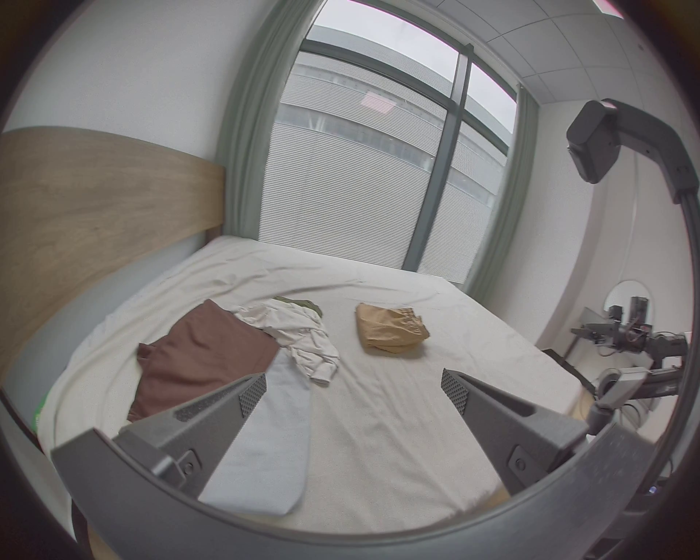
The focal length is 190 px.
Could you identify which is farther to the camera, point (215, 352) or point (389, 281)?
point (389, 281)

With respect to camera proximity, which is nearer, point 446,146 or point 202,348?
point 202,348

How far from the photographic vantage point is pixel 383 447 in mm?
282

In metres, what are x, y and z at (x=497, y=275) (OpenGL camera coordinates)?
(1.655, 0.055, -1.779)

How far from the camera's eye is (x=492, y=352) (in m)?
0.674

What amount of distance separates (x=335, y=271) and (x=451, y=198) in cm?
130.2

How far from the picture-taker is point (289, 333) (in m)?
0.465

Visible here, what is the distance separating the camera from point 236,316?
457 mm

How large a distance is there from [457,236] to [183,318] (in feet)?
6.678

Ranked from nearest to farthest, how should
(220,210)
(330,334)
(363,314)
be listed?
(330,334) < (363,314) < (220,210)

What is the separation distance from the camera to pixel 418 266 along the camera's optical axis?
168.3cm

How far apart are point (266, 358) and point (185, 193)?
857 mm

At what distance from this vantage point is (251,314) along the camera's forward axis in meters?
0.483

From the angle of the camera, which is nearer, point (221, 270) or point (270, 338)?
point (270, 338)

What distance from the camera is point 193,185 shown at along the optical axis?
2.283 ft

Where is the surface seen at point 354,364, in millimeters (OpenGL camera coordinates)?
(13, -228, -485)

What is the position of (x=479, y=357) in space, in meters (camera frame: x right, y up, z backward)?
(0.513, -0.305, -0.618)

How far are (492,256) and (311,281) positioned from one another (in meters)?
1.903

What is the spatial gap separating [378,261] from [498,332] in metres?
1.112

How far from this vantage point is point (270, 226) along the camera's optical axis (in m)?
1.358

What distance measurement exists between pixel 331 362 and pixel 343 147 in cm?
147.8

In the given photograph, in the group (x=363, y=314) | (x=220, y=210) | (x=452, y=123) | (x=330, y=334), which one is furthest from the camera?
(x=452, y=123)

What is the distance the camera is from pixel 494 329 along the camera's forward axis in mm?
899
